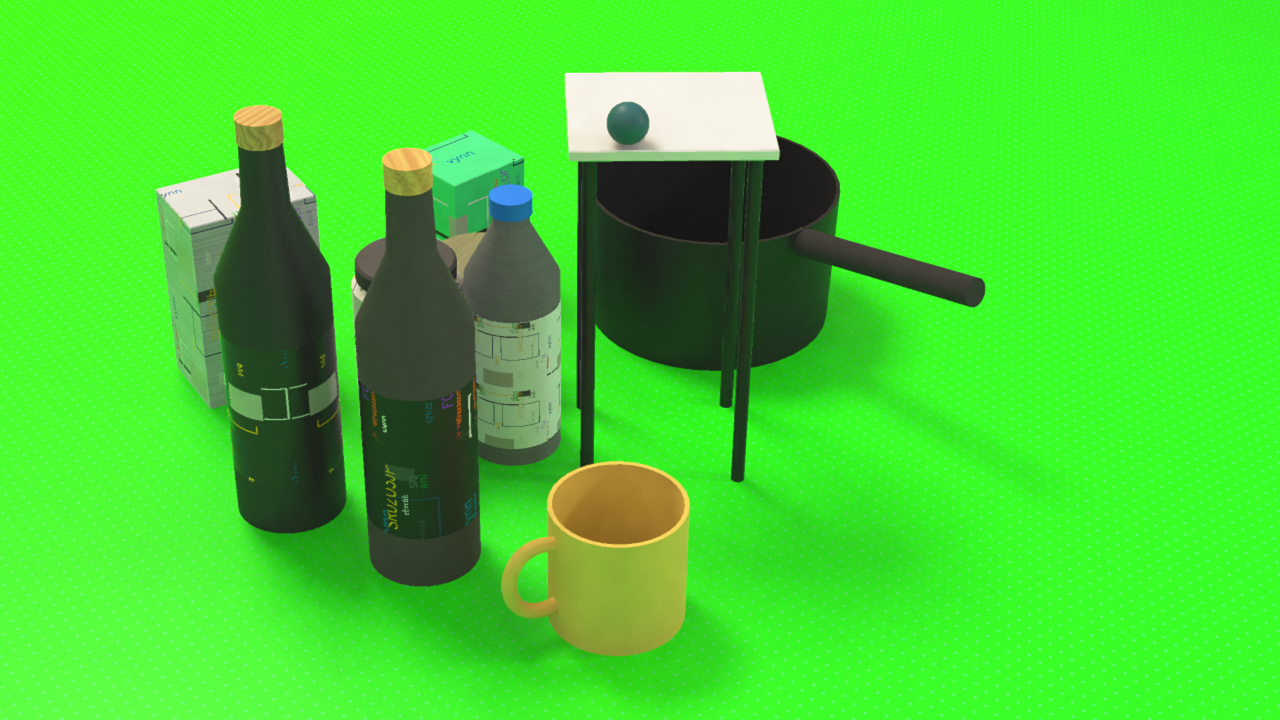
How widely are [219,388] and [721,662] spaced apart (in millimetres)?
462

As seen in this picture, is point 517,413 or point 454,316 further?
point 517,413

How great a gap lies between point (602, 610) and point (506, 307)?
0.238 m

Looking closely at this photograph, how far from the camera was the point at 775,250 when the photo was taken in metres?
1.547

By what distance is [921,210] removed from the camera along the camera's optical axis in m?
1.822

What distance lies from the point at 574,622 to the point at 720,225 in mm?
529

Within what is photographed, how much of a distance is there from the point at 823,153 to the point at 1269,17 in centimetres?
60.8

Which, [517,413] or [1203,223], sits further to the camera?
[1203,223]

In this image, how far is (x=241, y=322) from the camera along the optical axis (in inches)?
52.15

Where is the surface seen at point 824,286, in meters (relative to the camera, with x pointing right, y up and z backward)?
(0.146, 0.058, -1.622)

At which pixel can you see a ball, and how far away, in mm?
(627,123), 1304 mm

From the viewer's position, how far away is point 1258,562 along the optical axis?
4.625ft

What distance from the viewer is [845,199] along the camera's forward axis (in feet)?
6.025

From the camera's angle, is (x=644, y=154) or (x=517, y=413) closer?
(x=644, y=154)

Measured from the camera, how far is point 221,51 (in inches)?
81.60

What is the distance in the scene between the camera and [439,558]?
1359 millimetres

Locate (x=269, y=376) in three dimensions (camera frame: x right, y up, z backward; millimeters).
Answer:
(-243, -11, -1343)

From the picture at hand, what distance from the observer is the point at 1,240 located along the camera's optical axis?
5.723ft

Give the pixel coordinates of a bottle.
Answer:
[515, 334]
